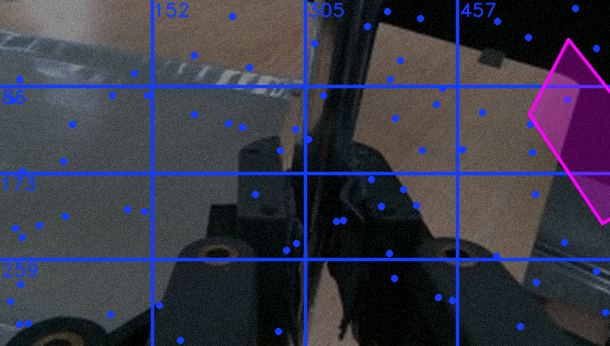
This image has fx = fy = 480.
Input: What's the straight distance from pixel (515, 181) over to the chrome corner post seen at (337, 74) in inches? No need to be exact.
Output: 10
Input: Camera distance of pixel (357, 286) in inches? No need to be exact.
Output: 3
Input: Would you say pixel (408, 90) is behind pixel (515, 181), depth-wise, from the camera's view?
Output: Yep
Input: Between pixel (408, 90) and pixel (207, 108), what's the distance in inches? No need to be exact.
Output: 7
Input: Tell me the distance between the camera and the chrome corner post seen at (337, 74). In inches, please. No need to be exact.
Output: 3
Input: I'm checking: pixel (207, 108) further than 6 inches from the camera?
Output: Yep
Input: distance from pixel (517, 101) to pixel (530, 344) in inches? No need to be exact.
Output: 16
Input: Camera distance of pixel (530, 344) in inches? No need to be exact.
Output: 2
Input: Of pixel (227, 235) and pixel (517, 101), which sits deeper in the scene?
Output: pixel (517, 101)
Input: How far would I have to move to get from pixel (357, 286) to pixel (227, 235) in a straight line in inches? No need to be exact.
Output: 1
